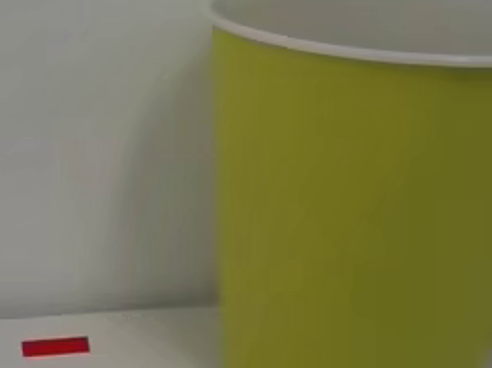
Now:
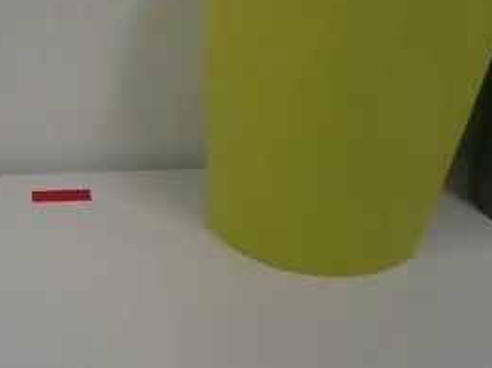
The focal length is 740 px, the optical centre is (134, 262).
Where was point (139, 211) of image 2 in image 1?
[143, 366]
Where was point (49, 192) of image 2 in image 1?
[41, 342]
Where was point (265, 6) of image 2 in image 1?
[295, 163]
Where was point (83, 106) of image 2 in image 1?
[76, 244]
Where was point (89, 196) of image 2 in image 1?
[86, 345]
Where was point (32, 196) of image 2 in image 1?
[20, 348]
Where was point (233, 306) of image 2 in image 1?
out of view
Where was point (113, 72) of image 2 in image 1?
[109, 207]
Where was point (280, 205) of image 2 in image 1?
out of view
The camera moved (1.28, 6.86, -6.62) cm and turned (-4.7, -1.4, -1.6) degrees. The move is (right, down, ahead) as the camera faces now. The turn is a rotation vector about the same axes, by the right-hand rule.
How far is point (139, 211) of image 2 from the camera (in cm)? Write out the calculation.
Match in image 1: (143, 366)
Lens distortion: small
Without the rotation = (143, 366) rotated by (4.7, 1.4, 1.6) degrees = (159, 305)
Shift in y = 305 − 211 = 94 px
Pixels from centre = 305 − 262 = 43 px
Depth = (focal length × move down − pixels from centre × move ahead) ÷ shift = (740 × 6.86 − 43 × (-6.62)) ÷ 94 = (5076.4 − (-284.66)) ÷ 94 = 5361.06 ÷ 94 = 57.0 cm
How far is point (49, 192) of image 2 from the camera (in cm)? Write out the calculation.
Match in image 1: (41, 342)
Lens distortion: small
Without the rotation = (41, 342) rotated by (4.7, 1.4, 1.6) degrees = (58, 279)
Shift in y = 279 − 192 = 87 px
Pixels from centre = 279 − 262 = 17 px
Depth = (focal length × move down − pixels from centre × move ahead) ÷ shift = (740 × 6.86 − 17 × (-6.62)) ÷ 87 = (5076.4 − (-112.54)) ÷ 87 = 5188.94 ÷ 87 = 59.6 cm
